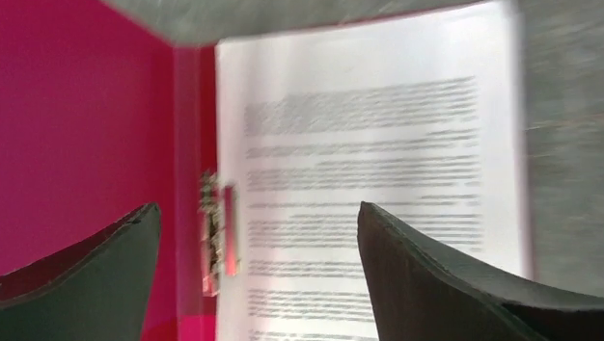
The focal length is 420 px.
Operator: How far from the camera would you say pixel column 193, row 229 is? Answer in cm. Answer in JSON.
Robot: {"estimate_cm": 33.5}
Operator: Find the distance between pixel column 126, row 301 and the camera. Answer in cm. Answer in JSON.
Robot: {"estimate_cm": 10.8}
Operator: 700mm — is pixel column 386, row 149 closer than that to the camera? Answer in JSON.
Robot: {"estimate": true}
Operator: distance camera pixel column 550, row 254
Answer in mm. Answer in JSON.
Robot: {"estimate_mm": 280}
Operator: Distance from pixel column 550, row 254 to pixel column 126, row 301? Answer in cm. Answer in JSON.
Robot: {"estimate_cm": 26.7}
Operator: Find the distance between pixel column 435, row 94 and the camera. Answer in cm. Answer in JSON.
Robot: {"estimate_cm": 29.9}
